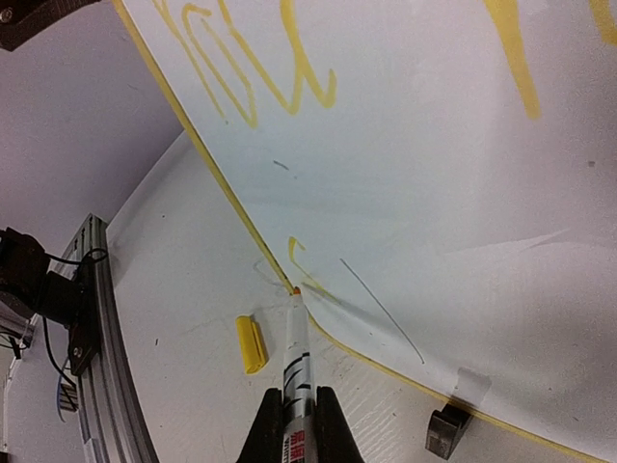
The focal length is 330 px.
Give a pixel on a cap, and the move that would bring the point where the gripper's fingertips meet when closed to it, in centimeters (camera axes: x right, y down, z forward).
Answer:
[250, 344], offset (-3.7, 2.5, 12.1)

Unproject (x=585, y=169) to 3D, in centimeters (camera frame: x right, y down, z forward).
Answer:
(3.9, -0.9, 3.4)

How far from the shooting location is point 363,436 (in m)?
0.068

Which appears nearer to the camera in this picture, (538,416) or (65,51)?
(538,416)

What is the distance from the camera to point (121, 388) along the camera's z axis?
0.903 feet

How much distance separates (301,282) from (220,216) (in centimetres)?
20.1

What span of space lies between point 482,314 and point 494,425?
0.096m

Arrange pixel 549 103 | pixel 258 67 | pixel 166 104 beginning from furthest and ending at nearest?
pixel 166 104 > pixel 258 67 > pixel 549 103

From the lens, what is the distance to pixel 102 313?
0.354 metres

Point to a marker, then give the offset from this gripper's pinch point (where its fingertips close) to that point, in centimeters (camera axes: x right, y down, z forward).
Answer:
[297,338], offset (-0.4, -1.5, 1.8)

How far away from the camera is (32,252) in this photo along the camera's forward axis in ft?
1.027

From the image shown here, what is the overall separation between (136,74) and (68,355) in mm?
431

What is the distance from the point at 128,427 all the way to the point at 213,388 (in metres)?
0.116

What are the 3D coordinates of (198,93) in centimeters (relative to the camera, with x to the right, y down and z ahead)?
(-3.0, -4.1, 8.8)

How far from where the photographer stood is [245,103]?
0.078 metres

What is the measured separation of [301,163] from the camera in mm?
81

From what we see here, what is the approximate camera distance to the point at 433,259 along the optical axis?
2.82 inches

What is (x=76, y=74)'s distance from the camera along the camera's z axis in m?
0.395

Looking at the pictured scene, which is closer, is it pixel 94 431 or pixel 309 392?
pixel 309 392
